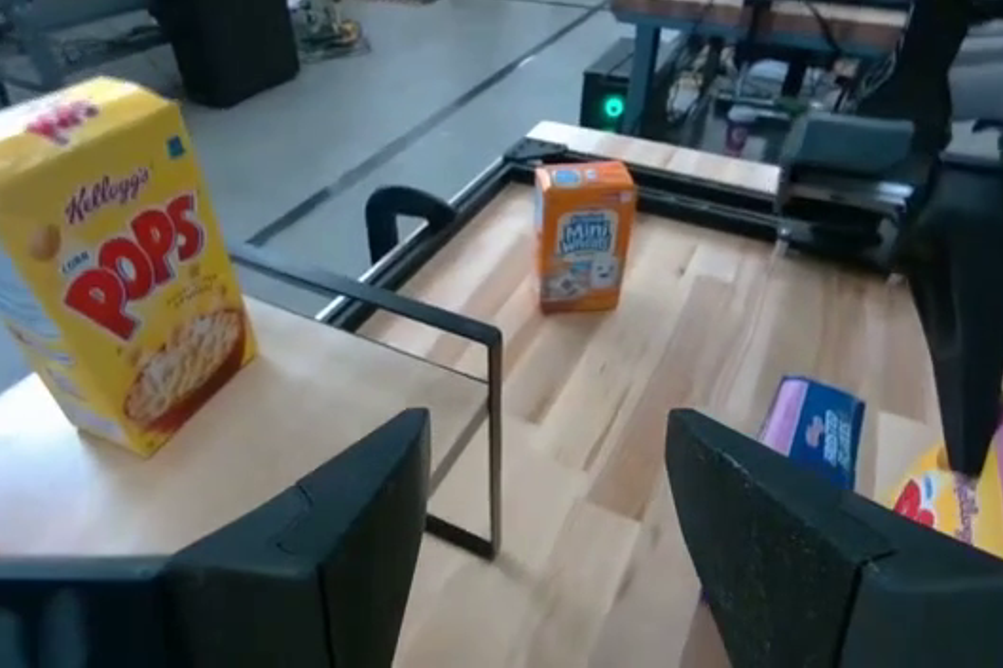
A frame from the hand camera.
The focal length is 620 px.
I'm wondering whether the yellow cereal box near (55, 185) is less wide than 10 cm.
Yep

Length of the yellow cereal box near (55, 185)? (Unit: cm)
The longest visible dimension of the yellow cereal box near (55, 185) is 12.5 cm.

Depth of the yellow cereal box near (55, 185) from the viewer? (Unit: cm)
The distance from the camera to the yellow cereal box near (55, 185) is 18.6 cm.

